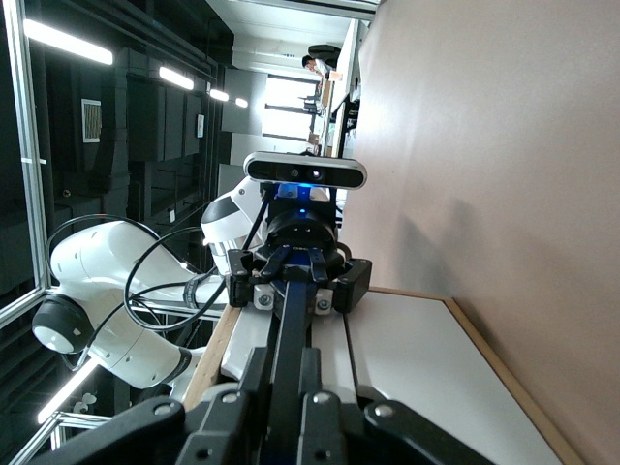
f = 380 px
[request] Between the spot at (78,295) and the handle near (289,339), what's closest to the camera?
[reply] handle near (289,339)
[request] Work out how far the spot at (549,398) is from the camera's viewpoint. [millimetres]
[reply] 223
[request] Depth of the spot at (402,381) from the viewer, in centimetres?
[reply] 23.7
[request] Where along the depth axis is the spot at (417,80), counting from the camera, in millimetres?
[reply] 613
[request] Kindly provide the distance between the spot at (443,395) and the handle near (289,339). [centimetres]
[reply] 11.5
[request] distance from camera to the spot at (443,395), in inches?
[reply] 9.1
